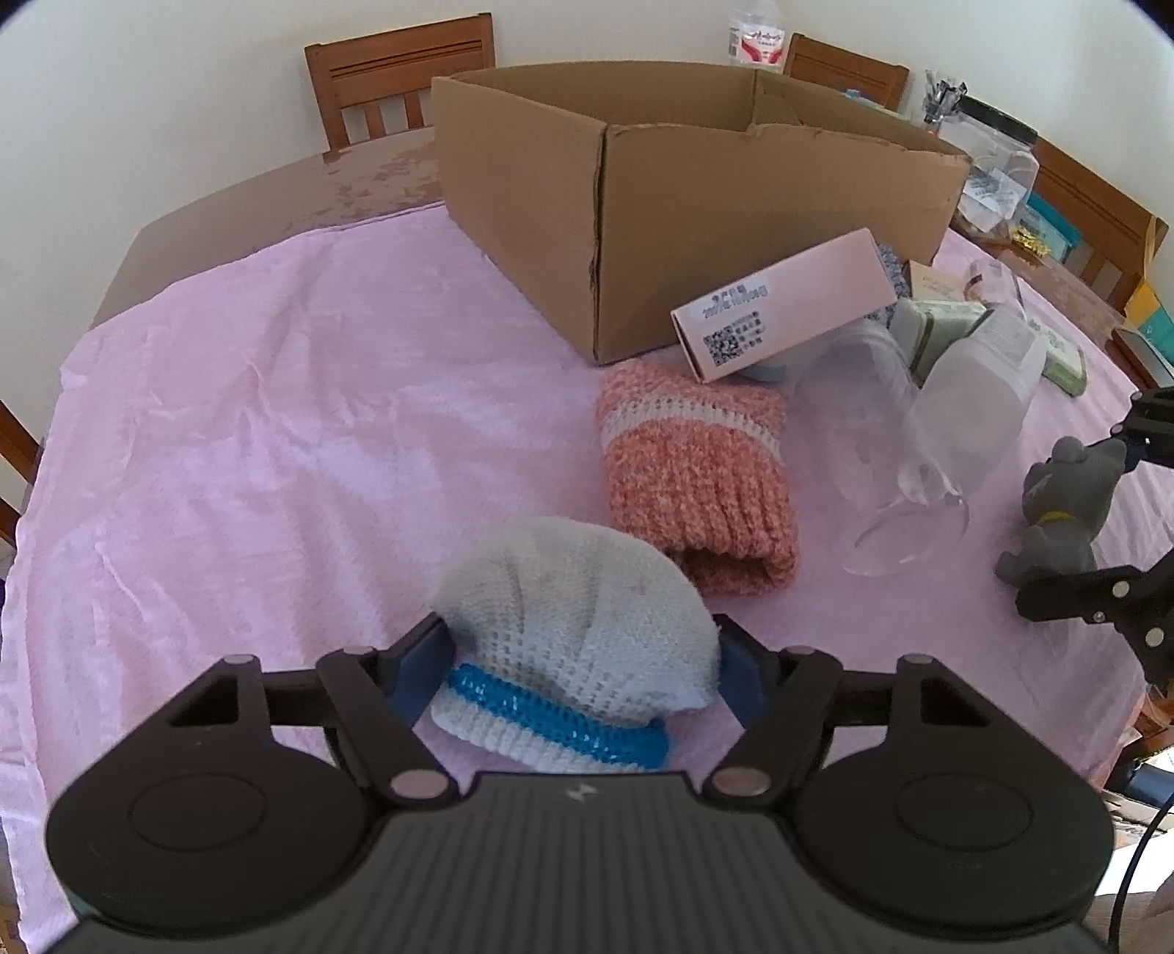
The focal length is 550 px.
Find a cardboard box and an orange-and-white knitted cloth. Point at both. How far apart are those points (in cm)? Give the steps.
Cardboard box: at (833, 282), depth ~ 16.2 cm
Orange-and-white knitted cloth: at (690, 455), depth ~ 16.3 cm
Offset across the image ~ 8.0 cm
Depth offset = 16.3 - 16.2 = 0.1 cm
Straight-line distance = sqrt(offset across the image**2 + depth offset**2) = sqrt(8.0**2 + 0.1**2) = 8.0 cm
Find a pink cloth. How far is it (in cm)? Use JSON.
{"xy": [275, 448], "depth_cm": 20.2}
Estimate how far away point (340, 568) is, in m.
0.174
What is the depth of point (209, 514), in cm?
18.3
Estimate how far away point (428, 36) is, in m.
0.771
